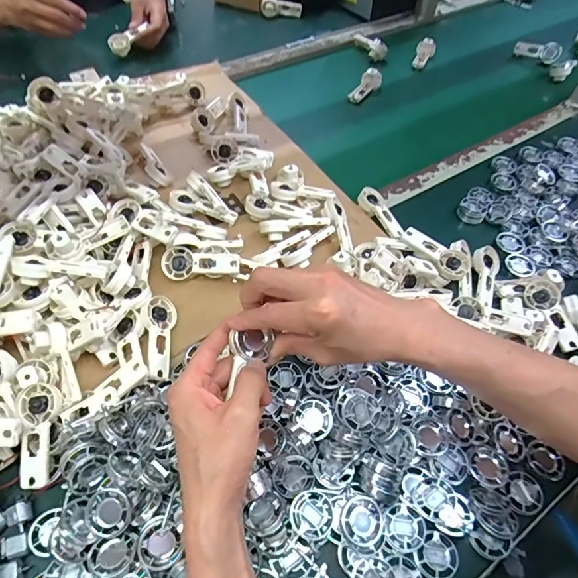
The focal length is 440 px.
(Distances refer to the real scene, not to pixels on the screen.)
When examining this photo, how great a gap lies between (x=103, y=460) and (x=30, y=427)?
0.080 meters

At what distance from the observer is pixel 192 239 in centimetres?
53.8

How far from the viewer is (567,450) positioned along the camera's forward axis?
1.291 ft

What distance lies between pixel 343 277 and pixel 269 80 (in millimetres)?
712

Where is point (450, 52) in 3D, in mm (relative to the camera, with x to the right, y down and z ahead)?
(386, -566, 1041)

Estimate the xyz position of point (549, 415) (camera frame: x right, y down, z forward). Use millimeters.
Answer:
(227, 111, 380)

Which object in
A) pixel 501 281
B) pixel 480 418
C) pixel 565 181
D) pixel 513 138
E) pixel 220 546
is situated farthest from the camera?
pixel 513 138

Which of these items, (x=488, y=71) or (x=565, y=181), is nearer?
(x=565, y=181)

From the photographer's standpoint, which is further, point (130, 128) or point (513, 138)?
point (513, 138)

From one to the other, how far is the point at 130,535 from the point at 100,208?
37.3 centimetres

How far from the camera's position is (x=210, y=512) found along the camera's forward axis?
0.998 ft

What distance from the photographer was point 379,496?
40.4 centimetres

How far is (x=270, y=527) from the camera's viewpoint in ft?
1.291

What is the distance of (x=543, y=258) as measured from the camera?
622 mm

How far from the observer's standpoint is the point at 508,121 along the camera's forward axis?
0.997 metres

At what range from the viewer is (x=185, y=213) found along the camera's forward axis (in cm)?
58.4

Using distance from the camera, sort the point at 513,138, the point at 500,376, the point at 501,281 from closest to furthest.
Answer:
the point at 500,376 < the point at 501,281 < the point at 513,138

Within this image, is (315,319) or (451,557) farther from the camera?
(451,557)

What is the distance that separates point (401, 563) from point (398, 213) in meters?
0.469

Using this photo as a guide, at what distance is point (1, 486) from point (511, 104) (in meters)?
1.114

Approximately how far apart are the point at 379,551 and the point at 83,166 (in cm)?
56.0

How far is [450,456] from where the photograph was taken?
0.440 meters

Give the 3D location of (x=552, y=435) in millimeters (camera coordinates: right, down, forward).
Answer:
(236, 131, 390)
